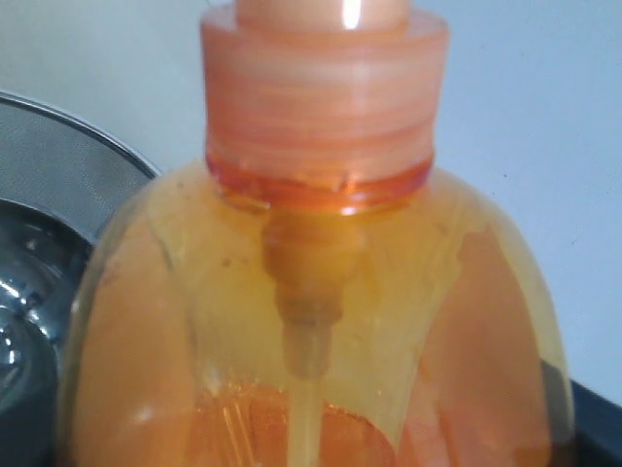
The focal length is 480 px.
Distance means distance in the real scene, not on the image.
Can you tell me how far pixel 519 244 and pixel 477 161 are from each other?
0.070 metres

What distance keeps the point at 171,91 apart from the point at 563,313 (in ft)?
1.126

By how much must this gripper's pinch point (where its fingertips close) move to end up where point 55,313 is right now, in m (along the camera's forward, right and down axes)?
(0.089, -0.109, 0.011)

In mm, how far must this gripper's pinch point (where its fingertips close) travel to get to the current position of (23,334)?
145

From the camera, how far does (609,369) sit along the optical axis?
324 mm

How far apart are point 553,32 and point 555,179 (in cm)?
9.7

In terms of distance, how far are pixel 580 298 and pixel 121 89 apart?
1.270 ft

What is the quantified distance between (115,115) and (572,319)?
14.82 inches

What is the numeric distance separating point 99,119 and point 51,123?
13.9cm

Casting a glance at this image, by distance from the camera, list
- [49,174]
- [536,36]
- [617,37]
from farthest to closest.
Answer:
[536,36], [617,37], [49,174]

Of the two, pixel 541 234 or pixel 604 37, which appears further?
pixel 541 234

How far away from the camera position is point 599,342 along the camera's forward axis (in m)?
0.326

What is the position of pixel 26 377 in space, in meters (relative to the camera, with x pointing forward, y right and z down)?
(0.195, -0.114, 0.066)

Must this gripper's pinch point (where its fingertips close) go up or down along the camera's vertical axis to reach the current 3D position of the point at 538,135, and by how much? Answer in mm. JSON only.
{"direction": "up", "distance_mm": 86}

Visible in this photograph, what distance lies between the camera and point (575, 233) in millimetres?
326

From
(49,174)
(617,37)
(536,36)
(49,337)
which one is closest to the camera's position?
(49,337)

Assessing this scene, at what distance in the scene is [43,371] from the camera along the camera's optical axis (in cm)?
19.8

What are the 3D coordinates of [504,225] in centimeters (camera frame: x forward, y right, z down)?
(35.8, 14.5, 0.8)

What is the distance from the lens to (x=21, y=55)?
38.5cm

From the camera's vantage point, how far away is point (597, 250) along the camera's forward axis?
1.044 ft

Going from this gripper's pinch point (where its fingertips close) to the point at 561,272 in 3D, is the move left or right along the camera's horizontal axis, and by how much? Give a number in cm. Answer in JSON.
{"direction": "right", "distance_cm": 17.6}

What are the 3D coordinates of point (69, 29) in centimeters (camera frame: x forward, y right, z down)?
(42.2, -21.0, -16.1)

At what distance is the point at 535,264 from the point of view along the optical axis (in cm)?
34.8

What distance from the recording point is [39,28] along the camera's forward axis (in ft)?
1.368

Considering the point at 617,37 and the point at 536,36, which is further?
the point at 536,36

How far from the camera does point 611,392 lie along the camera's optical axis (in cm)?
32.4

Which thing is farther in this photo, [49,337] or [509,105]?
[509,105]
